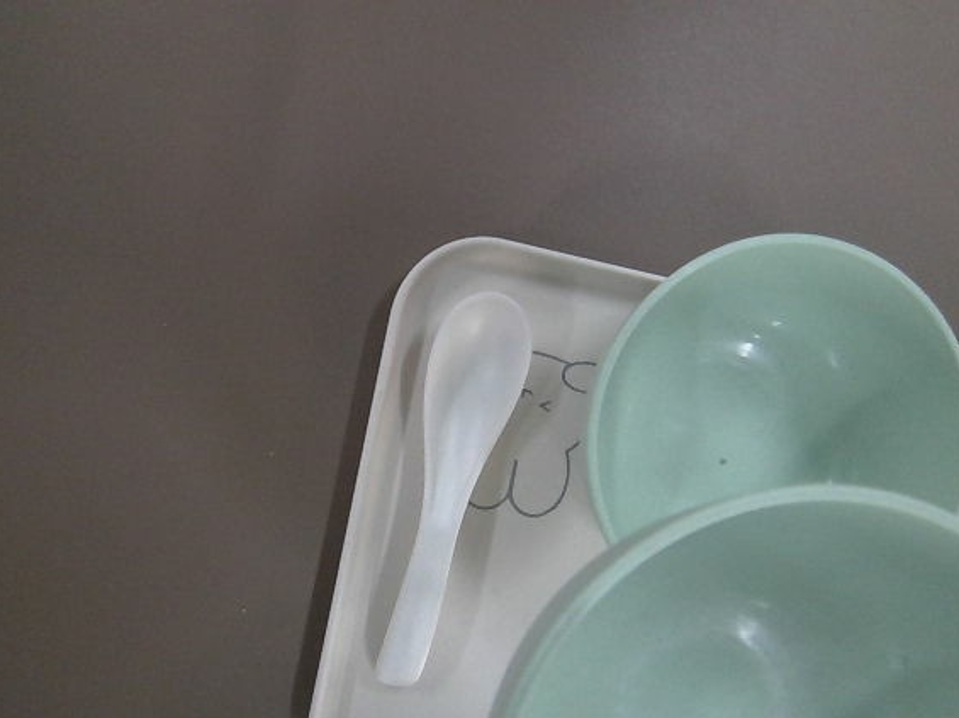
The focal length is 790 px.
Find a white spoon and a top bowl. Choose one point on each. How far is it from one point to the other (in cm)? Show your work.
White spoon: at (479, 357), depth: about 28.2 cm
Top bowl: at (788, 360), depth: about 29.6 cm
Gap in the image plane: about 11.7 cm
Depth gap = 29.6 - 28.2 = 1.4 cm
Straight-line distance = sqrt(gap in the image plane^2 + depth gap^2) = sqrt(11.7^2 + 1.4^2) = 11.8 cm
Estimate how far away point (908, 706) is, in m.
0.187
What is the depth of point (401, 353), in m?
0.292
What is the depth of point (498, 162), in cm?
29.8
